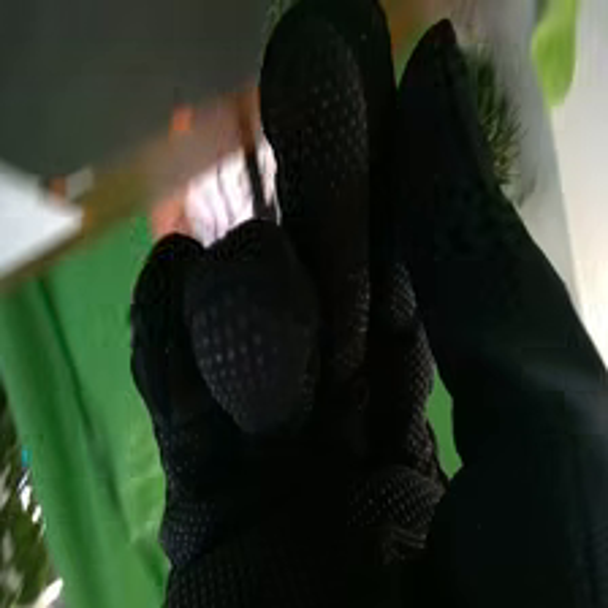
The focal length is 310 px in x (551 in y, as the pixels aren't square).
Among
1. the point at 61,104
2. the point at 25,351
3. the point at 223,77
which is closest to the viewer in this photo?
the point at 61,104

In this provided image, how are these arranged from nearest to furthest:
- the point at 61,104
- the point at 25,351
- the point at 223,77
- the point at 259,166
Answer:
1. the point at 61,104
2. the point at 223,77
3. the point at 259,166
4. the point at 25,351

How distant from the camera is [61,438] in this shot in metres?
1.133

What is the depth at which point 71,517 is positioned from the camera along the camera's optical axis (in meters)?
1.131

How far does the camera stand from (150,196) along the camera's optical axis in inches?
14.43

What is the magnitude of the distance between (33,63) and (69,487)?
1.307m

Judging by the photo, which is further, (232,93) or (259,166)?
(259,166)

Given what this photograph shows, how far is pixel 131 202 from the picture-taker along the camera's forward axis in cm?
34.9

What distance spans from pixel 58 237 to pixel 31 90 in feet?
0.628

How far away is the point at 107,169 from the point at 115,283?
3.447 feet

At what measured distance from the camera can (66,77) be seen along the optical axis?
177 millimetres

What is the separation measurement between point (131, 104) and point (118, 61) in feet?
0.128

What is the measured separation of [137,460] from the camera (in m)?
1.177

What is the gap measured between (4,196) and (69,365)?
1.140 metres

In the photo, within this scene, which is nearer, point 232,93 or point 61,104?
point 61,104

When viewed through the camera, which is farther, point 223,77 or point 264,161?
point 264,161

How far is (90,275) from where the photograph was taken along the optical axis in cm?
115.0

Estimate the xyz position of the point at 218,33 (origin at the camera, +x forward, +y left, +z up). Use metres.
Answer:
(0.211, 0.061, 0.104)

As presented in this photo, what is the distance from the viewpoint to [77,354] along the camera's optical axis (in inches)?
45.37

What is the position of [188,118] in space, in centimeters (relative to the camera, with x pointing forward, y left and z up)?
(27.2, 10.6, 9.2)

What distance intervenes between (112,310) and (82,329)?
0.382ft

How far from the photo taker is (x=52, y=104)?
0.187m

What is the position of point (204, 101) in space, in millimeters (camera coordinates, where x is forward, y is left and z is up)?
(266, 89, 98)
